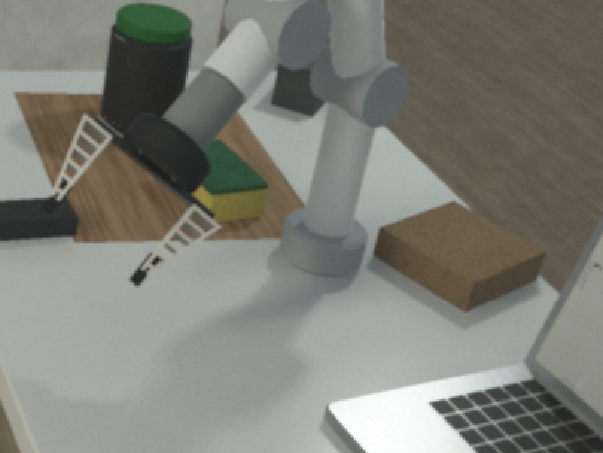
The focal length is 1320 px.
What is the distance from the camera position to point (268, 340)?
1.11 meters

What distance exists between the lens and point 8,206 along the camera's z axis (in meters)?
1.18

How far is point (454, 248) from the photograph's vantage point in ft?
4.10

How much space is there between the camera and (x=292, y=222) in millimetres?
1225

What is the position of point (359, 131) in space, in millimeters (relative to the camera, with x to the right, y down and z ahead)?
(51, -83, 1166)

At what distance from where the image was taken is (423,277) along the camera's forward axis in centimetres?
123.6

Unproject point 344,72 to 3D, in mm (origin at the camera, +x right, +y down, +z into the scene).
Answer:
(37, -132, 1136)

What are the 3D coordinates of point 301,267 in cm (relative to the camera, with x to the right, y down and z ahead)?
(0.0, 3.7, 121.7)

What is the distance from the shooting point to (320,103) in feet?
5.10

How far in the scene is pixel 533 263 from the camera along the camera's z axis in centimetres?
127.0

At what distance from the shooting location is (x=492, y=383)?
3.604ft

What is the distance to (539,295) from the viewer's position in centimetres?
126.8
